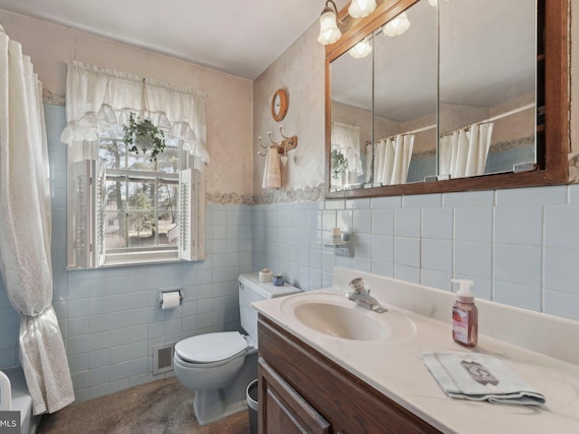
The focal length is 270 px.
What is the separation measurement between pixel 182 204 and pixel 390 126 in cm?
150

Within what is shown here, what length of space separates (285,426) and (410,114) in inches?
49.6

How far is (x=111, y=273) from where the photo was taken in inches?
69.4

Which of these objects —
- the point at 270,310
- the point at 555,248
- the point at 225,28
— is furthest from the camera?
the point at 225,28

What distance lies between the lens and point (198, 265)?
2078 millimetres

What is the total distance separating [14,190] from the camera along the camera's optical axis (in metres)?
1.25

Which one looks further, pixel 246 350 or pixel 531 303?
pixel 246 350

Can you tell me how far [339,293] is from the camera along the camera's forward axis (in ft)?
4.32

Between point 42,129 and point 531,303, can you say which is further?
point 42,129

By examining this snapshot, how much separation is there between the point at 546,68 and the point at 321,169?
0.96 metres

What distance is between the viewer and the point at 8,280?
126 cm

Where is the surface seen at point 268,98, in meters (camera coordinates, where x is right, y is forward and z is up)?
(-0.18, 2.09, 0.93)

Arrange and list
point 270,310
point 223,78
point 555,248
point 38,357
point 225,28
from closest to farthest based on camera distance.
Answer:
point 555,248 → point 270,310 → point 38,357 → point 225,28 → point 223,78

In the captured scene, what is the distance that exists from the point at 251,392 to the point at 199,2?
2175 millimetres

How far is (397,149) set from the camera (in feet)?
3.83

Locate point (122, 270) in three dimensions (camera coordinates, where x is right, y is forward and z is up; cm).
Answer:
(-117, 180, -38)

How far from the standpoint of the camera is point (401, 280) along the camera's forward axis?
1.13 m

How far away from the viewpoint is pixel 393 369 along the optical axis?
0.66 metres

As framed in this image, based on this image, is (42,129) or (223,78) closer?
(42,129)

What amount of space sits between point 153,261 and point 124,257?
23 cm

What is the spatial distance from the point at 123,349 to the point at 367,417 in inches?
71.8

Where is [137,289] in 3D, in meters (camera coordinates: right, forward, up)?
(-1.09, 1.85, -0.51)

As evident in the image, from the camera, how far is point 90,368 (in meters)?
1.69
